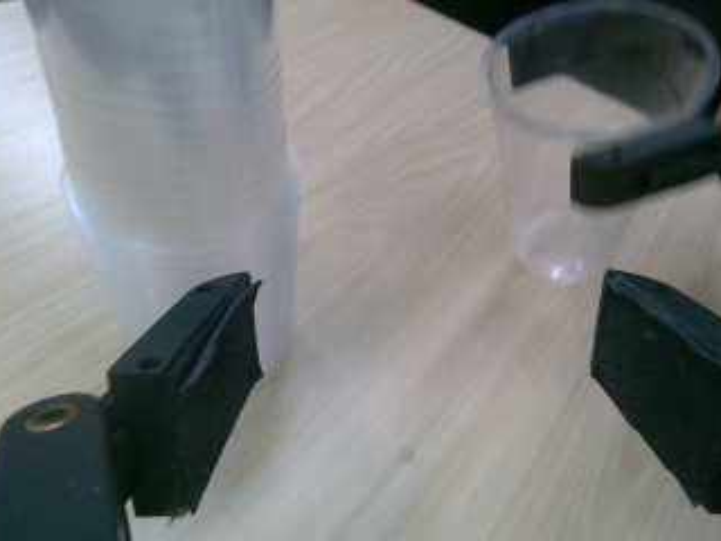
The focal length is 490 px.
Say which is nearer to the lens: the surface at (370,343) or the surface at (708,206). Reply in plain English.
Answer: Out of the surface at (370,343) and the surface at (708,206), closest to the camera is the surface at (370,343).
What's the depth of the surface at (417,34) in this frame in inches? Reply in plain English.
Answer: The image puts the surface at (417,34) at a depth of 18.3 inches.
Let me know the depth of the surface at (546,332). Measure in inches. Reply in plain English.
Answer: Relative to the camera, the surface at (546,332) sits at a depth of 10.0 inches.
What's the 3D distance the surface at (604,429) to the surface at (632,303) in inches? Reply in plain English.
Answer: Measured point to point, the surface at (604,429) and the surface at (632,303) are 6.5 inches apart.
Please report the distance between the lens and the surface at (604,429). Measure in inches. Reply in plain English.
Answer: The depth at the surface at (604,429) is 8.7 inches.
What's the distance from my viewpoint to the surface at (632,303) in inches? Reply in plain English.
Answer: The depth of the surface at (632,303) is 3.3 inches.
Say how far the surface at (370,343) is from the surface at (458,415). Measure in inches. Reply in plain English.
Answer: Between the surface at (370,343) and the surface at (458,415), the distance is 2.0 inches.
distance camera the surface at (458,415)
Measure in inches. Reply in plain English.
Answer: The estimated depth of the surface at (458,415) from the camera is 8.5 inches.
